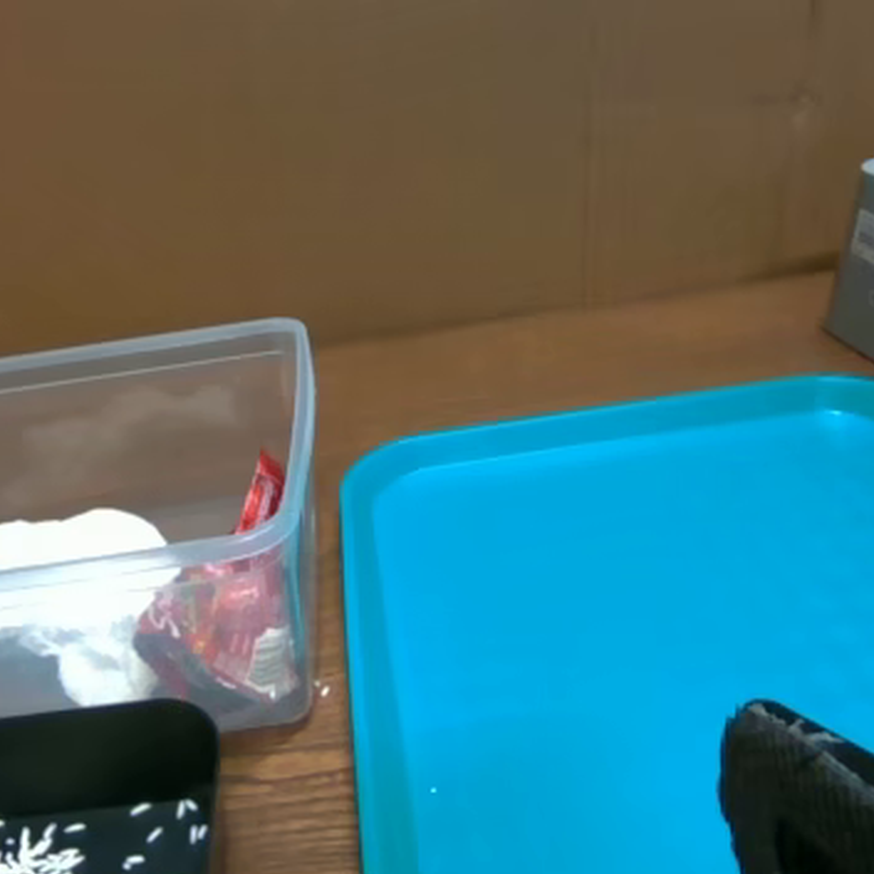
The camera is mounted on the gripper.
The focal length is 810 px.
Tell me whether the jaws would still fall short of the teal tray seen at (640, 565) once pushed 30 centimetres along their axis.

no

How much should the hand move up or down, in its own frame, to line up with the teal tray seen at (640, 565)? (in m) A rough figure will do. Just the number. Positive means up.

-0.13

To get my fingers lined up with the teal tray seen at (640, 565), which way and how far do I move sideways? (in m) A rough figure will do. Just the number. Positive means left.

-0.13

